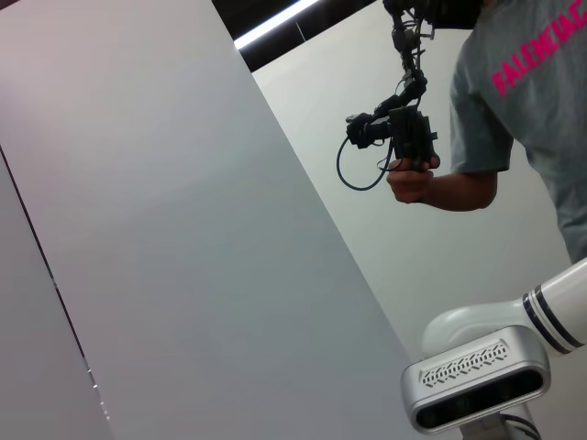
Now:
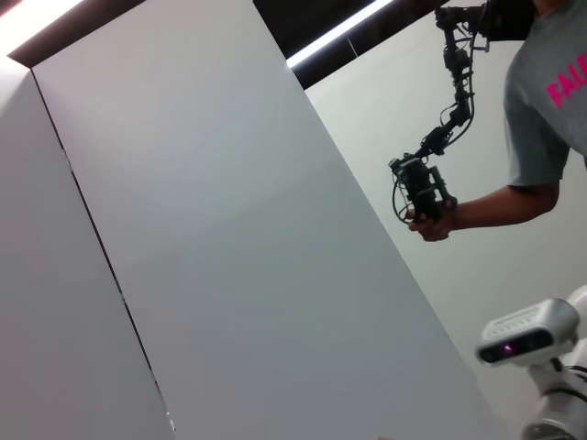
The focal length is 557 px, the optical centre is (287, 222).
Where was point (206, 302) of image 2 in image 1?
[144, 287]
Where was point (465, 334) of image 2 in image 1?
[405, 318]
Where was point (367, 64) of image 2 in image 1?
[315, 49]
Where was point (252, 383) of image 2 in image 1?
[191, 370]
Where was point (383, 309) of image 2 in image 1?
[326, 294]
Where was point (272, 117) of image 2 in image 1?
[216, 96]
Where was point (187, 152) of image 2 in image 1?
[125, 130]
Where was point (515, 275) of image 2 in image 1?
[453, 261]
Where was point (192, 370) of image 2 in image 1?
[128, 358]
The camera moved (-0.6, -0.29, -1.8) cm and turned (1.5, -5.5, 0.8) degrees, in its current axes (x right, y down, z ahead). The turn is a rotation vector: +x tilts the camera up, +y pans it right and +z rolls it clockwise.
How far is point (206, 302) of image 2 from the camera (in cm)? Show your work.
Same point in image 1: (144, 287)
Lens distortion: small
Corrected for the turn = (144, 287) rotated by (-1.5, 5.5, -0.8) degrees = (200, 302)
Shift in x = 200 - 206 = -6 px, too small to triangulate
Depth by eye: about 85.3 cm
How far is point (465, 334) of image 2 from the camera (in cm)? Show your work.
Same point in image 1: (405, 318)
Lens distortion: small
Corrected for the turn = (405, 318) rotated by (-1.5, 5.5, -0.8) degrees = (464, 334)
Shift in x = 464 - 465 = -1 px, too small to triangulate
Depth by eye: about 228.5 cm
